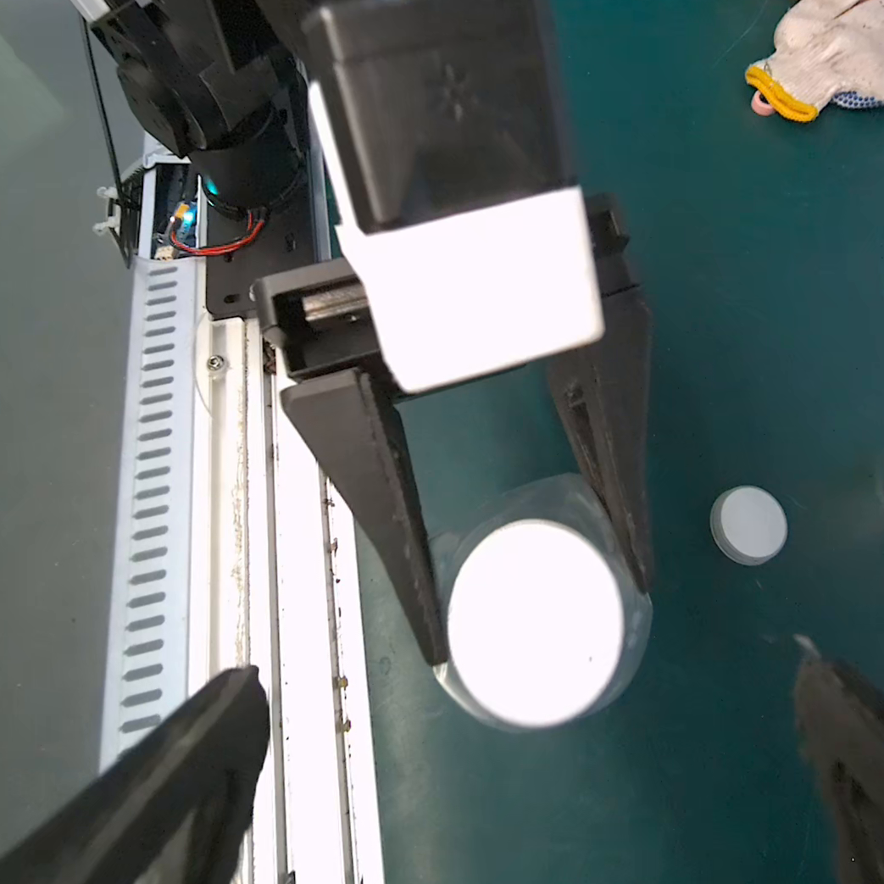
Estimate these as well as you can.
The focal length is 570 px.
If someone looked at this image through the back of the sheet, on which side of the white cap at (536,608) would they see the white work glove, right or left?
left
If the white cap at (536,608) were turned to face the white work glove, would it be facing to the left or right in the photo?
right
